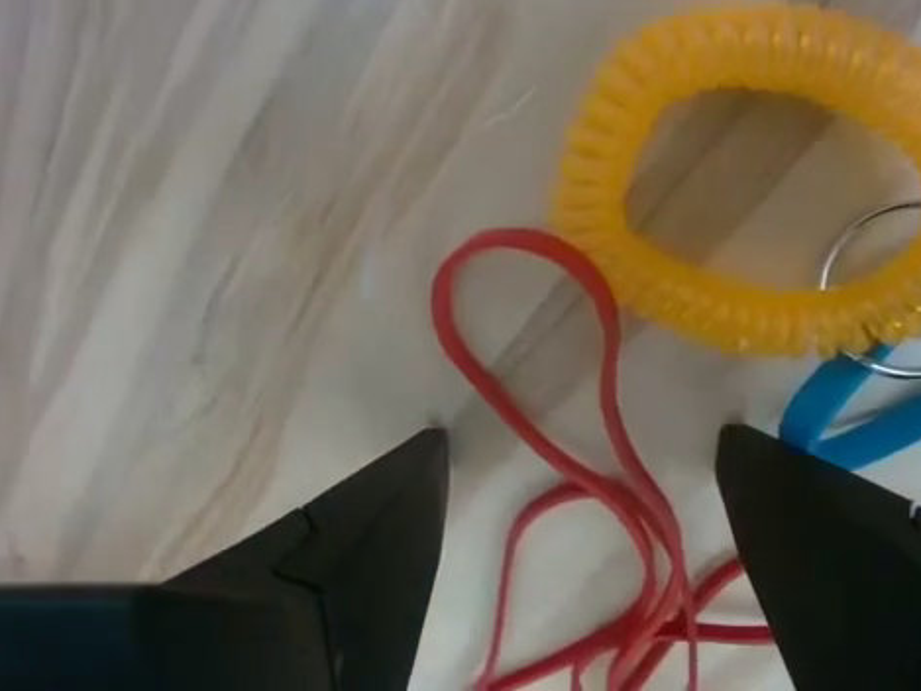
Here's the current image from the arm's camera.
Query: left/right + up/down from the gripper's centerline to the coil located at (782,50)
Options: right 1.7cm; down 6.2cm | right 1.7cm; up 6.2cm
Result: right 1.7cm; up 6.2cm
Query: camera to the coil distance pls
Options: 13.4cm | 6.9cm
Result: 6.9cm
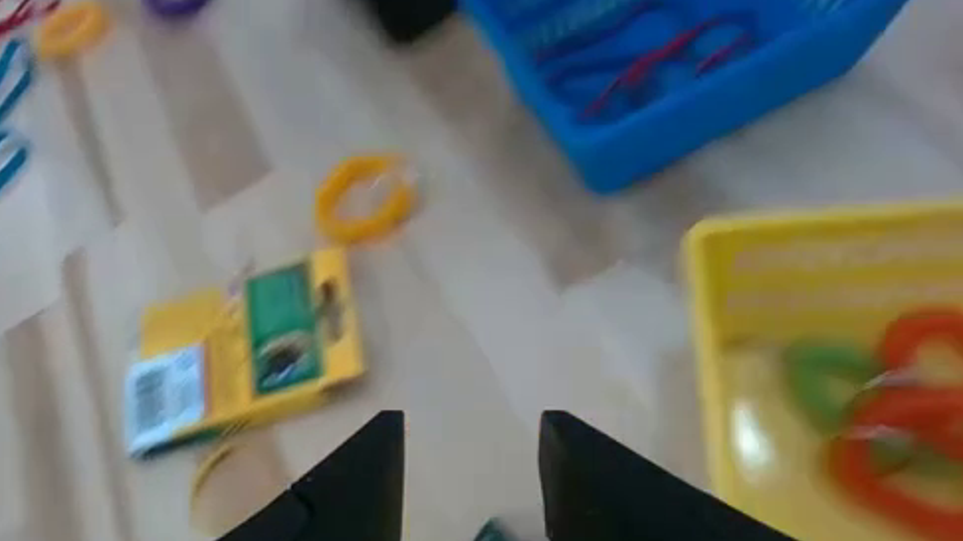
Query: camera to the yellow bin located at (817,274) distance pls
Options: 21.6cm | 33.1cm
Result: 21.6cm
